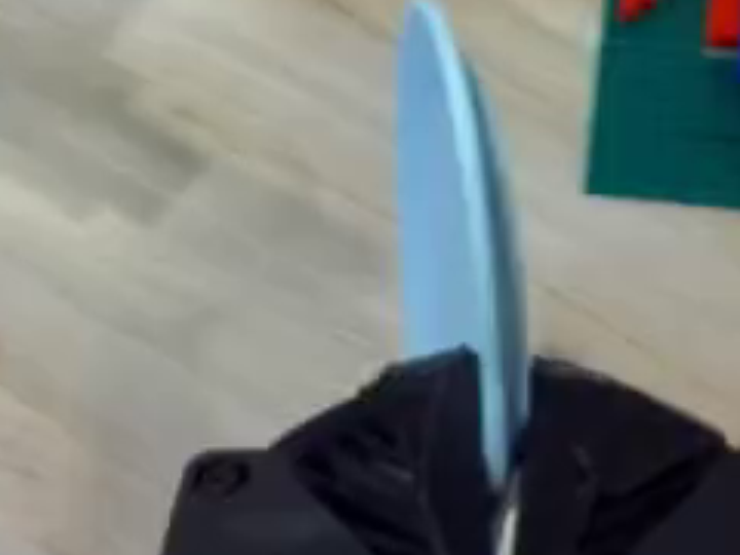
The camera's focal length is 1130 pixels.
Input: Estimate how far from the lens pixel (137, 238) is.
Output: Approx. 51.8cm.
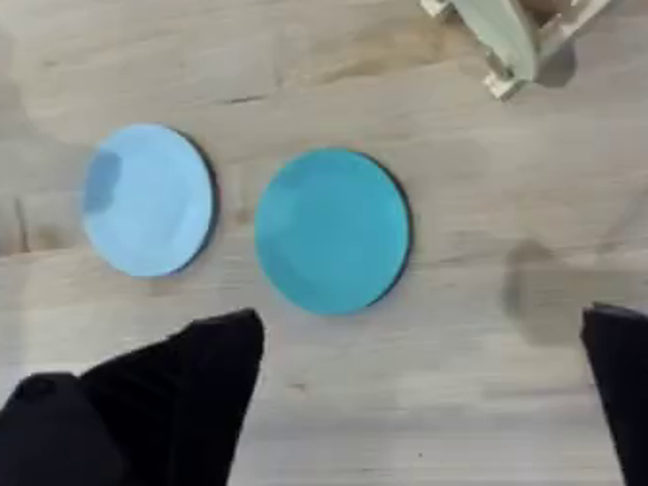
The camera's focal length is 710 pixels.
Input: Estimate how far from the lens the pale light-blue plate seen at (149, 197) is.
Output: Approx. 56.0cm.
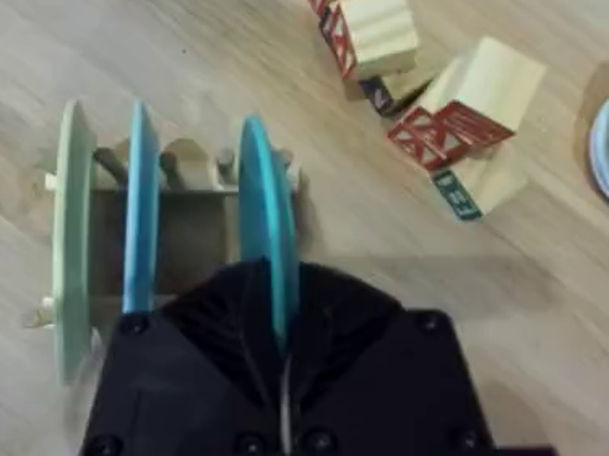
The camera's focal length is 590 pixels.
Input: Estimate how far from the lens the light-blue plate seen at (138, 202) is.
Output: Approx. 19.8cm.
